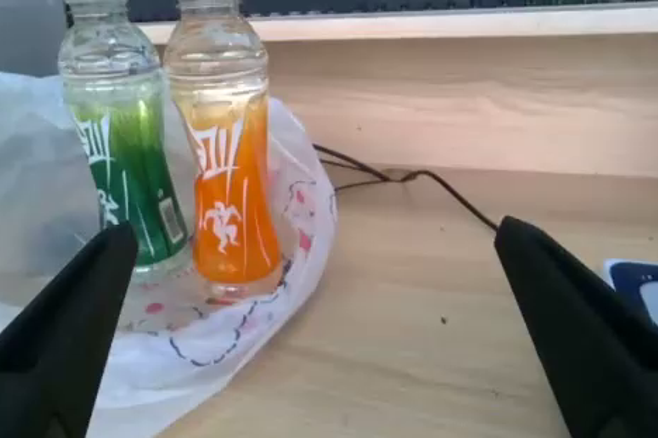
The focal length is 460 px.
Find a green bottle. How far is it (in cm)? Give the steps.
Location: (127, 155)
Edges: (83, 146), (163, 132)
Size in the image = √((163 - 83)² + (146 - 132)²) = 81 px
Actual size ≈ 5.7 cm
Distance = focal length · actual size / size in the image = 460 · 5.7 / 81 = 32.4 cm
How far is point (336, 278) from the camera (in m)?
0.386
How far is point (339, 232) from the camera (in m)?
0.455
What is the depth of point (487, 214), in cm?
48.1
